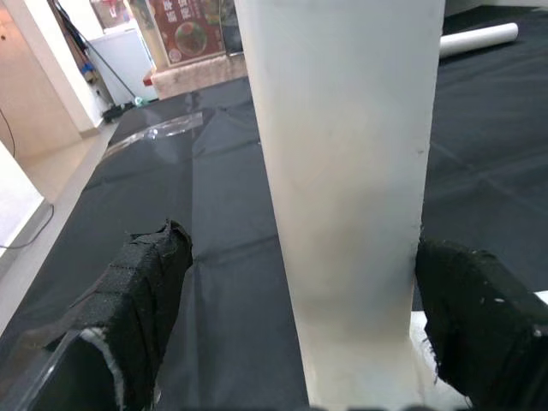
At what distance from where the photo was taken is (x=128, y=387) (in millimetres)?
66

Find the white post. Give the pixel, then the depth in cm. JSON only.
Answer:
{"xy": [348, 189], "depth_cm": 7.8}

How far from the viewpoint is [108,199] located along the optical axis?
15.08 inches

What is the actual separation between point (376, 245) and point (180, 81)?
106.6 centimetres

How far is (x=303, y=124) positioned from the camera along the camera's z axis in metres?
0.07

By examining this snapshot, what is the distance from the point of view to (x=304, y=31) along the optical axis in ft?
0.21

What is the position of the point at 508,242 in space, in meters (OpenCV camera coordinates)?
(0.139, 0.023, 0.209)

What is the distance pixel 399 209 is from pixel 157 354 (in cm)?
6.4

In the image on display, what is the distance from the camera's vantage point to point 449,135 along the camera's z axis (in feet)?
1.10

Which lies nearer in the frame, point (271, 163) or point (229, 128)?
point (271, 163)

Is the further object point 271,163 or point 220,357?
point 220,357

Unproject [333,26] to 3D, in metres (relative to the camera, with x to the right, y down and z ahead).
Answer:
(0.010, -0.032, 0.062)

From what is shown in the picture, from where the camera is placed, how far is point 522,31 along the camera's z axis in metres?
0.56

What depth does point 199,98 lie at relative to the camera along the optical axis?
65.3cm

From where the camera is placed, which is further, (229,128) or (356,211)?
(229,128)

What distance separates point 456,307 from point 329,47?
61 mm

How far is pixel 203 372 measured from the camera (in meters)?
0.18

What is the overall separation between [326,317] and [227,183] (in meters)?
0.26
